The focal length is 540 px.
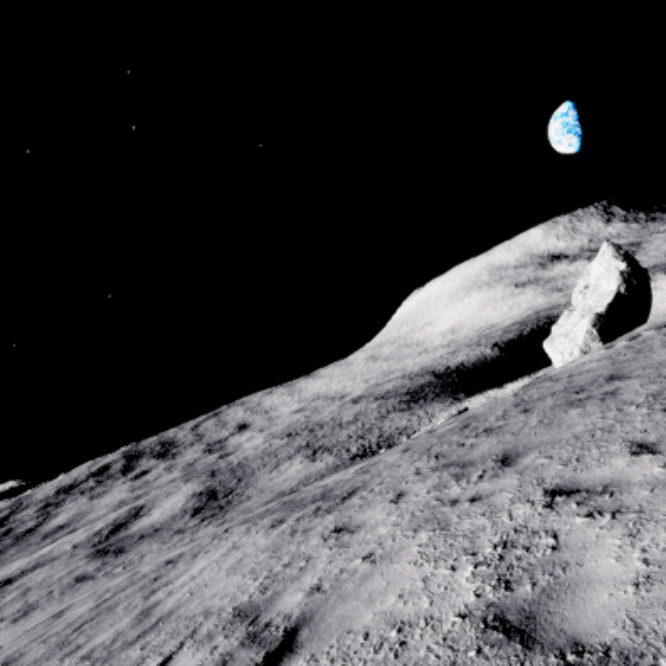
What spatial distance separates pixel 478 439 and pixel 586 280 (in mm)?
26096

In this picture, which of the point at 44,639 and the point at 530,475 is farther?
the point at 44,639

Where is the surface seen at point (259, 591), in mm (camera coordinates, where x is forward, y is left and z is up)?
(7306, 940, -3467)

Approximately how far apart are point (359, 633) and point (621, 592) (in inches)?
88.7

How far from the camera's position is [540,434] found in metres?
8.18

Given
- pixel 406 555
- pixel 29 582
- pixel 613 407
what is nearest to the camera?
pixel 406 555

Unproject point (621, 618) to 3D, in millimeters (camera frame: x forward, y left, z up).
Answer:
(2972, -1674, -1654)

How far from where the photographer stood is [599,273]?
30884 millimetres

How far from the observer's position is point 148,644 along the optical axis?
7.36 m

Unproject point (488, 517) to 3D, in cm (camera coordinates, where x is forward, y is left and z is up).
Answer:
(565, -169, -199)

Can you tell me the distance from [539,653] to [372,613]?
2029 mm

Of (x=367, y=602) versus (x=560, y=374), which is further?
(x=560, y=374)

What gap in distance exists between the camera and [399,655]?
12.6 ft

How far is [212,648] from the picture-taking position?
19.7 feet

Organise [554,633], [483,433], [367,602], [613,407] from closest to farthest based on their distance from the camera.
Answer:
[554,633] → [367,602] → [613,407] → [483,433]

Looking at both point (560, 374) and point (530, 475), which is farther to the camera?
point (560, 374)

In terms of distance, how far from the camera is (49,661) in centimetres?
922

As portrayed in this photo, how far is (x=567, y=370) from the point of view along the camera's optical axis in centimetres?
1523

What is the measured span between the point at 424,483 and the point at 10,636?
13.4 meters

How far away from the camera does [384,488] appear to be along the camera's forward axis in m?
9.81

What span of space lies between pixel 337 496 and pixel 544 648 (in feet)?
28.0

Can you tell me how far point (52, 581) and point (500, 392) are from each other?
6374 cm

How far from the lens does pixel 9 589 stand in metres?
81.3
